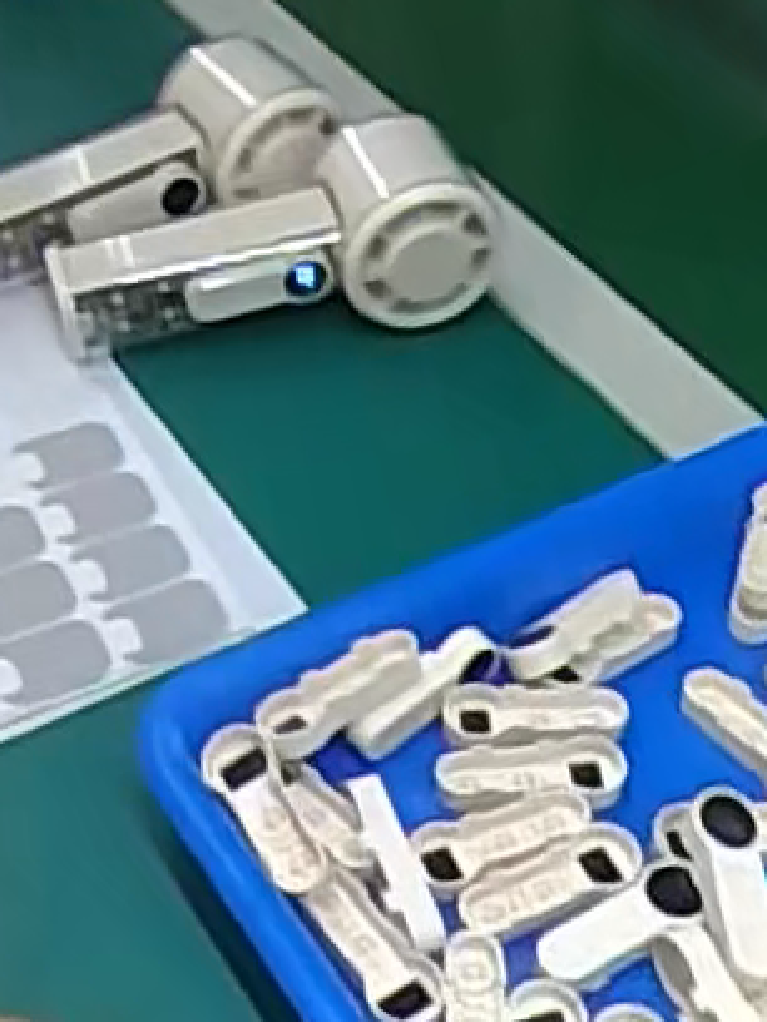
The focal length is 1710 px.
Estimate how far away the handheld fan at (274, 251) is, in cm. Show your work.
Edges: (49, 291), (488, 205)
Real size ≈ 16.0 cm
Size in pixels = √((488 − 49)² + (291 − 205)²) = 447 px
Depth = focal length × real size / size in pixels = 1710 × 16.0 / 447 = 61.2 cm
